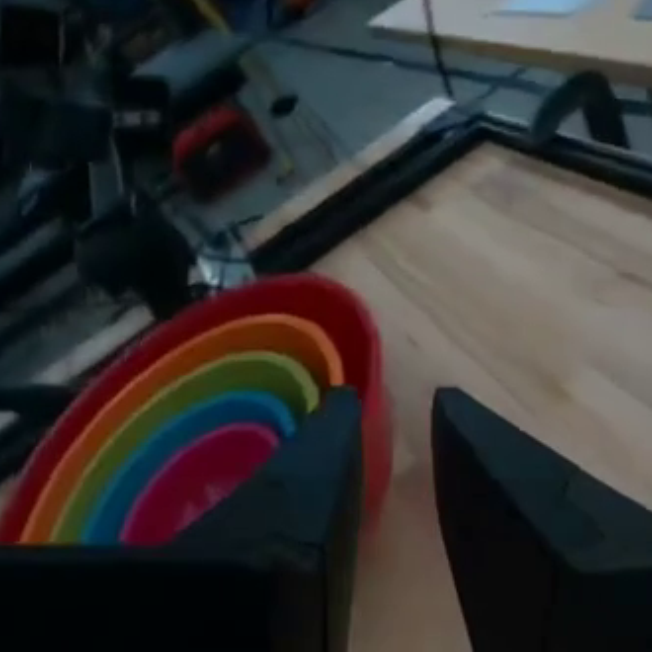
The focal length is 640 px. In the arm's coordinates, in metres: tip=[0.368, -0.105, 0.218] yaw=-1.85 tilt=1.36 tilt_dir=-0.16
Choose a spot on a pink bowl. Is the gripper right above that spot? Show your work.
Pink bowl: at (192, 485)
Going straight down, the gripper lands: below the image
Gap right in the image ≈ -0.209 m
Gap up in the image ≈ 0.186 m
Image right, in the arm's axes = (cos(yaw), sin(yaw)) = (cos(-1.85), sin(-1.85)) = (-0.276, -0.961)
Image up, in the arm's axes = (-sin(yaw), cos(yaw)) = (0.961, -0.276)
Move = gap right · image right + gap up · image up = -0.209 · (-0.276, -0.961) + 0.186 · (0.961, -0.276) = (0.236, 0.150) m
New position = tip + move = (0.368, -0.105) + (0.236, 0.150) = (0.604, 0.045) m
Distance to move = √(0.236² + 0.150²) = 0.280 m
Lined up (within 0.02 m)? 0.280 ≥ 0.02, so no
